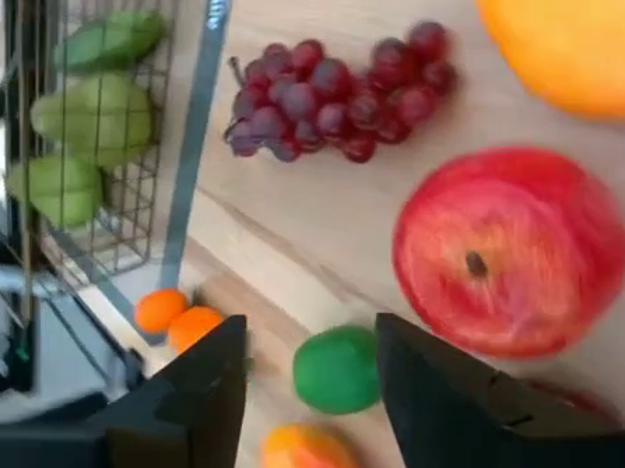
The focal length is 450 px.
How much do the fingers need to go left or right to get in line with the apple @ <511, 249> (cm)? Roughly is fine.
7 cm to the right
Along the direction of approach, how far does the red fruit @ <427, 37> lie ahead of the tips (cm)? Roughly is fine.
13 cm
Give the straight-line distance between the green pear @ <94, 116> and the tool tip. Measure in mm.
305 mm
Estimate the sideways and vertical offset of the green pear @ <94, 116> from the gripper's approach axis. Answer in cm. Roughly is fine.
14 cm to the left, 3 cm up
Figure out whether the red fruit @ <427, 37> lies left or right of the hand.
right
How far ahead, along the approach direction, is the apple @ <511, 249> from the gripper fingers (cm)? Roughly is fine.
4 cm
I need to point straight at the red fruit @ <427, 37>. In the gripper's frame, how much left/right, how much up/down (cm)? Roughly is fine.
6 cm to the right, 8 cm up
